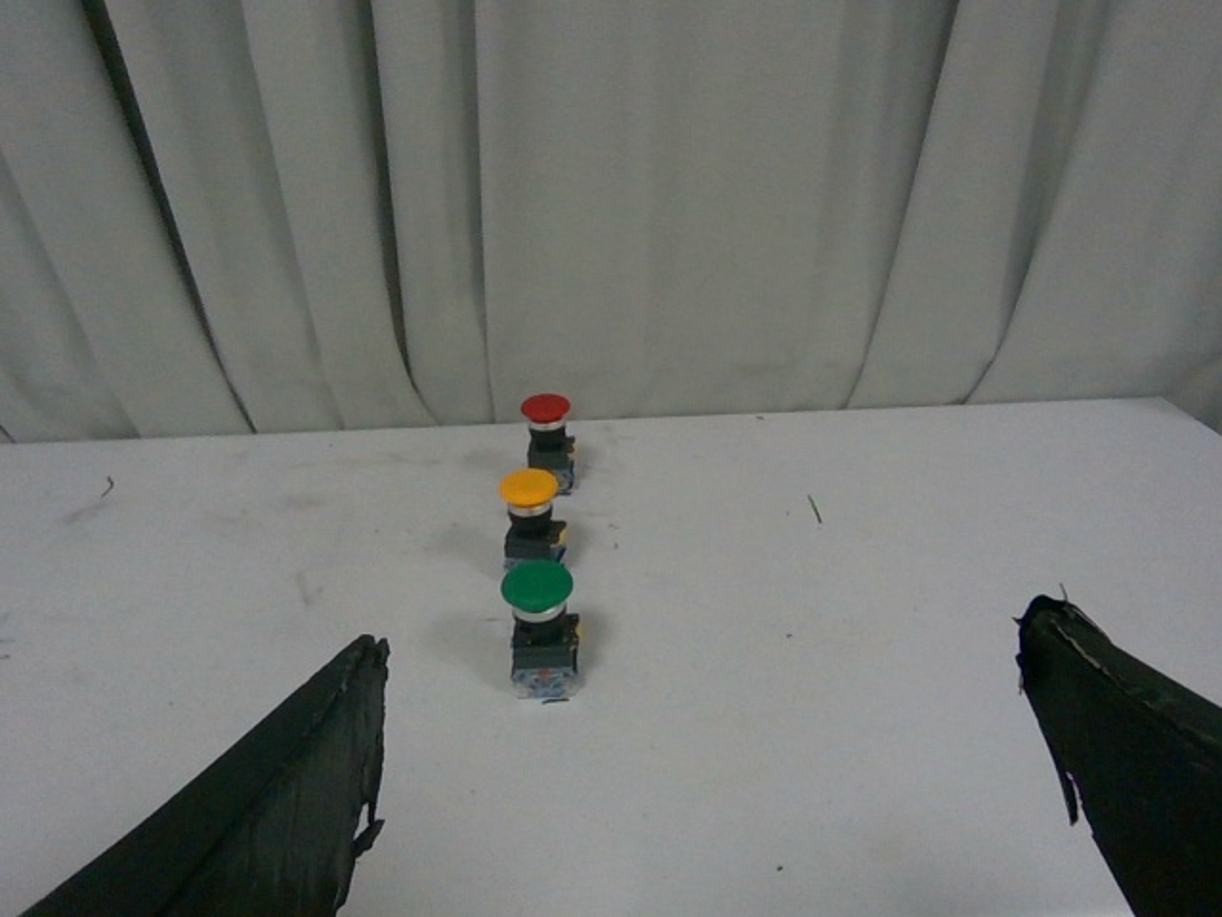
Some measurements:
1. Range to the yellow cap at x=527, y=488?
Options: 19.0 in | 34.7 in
19.0 in
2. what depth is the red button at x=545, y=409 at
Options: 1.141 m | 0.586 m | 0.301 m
0.586 m
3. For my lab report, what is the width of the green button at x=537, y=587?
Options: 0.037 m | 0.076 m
0.037 m
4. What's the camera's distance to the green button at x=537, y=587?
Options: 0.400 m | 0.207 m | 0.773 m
0.400 m
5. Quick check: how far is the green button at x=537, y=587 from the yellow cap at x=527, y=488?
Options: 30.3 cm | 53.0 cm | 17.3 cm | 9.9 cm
9.9 cm
